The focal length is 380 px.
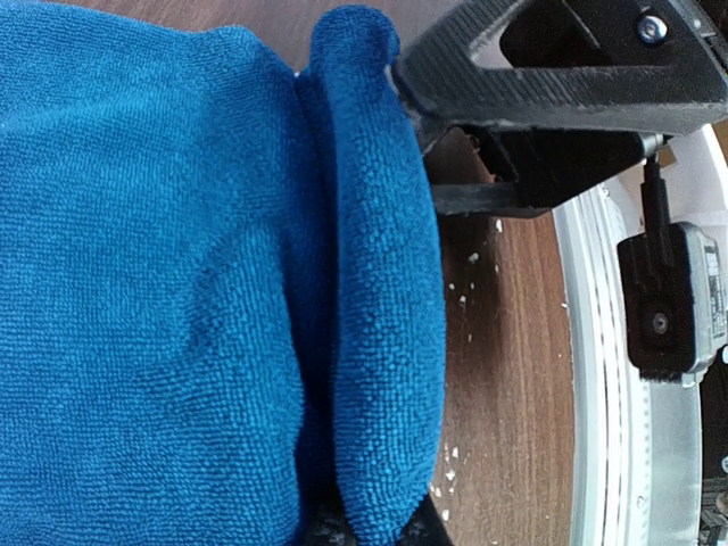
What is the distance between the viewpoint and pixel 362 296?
75 millimetres

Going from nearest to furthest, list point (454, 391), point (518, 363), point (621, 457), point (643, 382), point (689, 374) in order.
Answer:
point (689, 374) < point (454, 391) < point (518, 363) < point (621, 457) < point (643, 382)

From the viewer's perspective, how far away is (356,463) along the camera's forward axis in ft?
0.224

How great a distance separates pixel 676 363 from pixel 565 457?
0.100m

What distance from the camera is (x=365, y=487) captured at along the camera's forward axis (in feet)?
0.219

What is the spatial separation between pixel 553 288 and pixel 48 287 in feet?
0.725

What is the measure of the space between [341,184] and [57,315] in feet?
0.223

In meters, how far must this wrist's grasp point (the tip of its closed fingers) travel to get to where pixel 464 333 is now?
0.071

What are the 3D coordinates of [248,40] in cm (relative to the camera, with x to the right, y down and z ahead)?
(-3.8, -7.3, 9.5)

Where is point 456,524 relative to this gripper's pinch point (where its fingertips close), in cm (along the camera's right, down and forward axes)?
(2.9, 3.4, 2.5)

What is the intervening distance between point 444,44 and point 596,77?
1.28 inches

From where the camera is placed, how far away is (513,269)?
17.9 cm

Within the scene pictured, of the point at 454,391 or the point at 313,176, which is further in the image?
the point at 454,391

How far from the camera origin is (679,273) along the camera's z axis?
0.095 meters

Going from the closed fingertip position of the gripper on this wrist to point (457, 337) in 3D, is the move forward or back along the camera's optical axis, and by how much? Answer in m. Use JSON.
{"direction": "forward", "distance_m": 0.049}

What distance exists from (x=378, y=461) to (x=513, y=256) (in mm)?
142

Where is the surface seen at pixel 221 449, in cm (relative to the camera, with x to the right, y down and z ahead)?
(-3.2, 3.5, 7.1)

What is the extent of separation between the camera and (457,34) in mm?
65

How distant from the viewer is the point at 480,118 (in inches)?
2.62

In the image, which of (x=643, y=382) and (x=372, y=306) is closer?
(x=372, y=306)

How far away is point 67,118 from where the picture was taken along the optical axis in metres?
0.067

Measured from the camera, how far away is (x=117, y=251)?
7.3cm

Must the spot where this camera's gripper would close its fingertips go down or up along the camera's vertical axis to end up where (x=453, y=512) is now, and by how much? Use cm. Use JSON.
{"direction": "down", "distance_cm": 2.9}

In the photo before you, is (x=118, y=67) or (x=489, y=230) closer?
(x=118, y=67)

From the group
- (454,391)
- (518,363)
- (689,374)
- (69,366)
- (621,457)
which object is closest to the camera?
(69,366)

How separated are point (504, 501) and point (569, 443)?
6.5 centimetres

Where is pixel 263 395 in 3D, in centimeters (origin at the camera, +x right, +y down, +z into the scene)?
(-2.4, 2.4, 7.8)
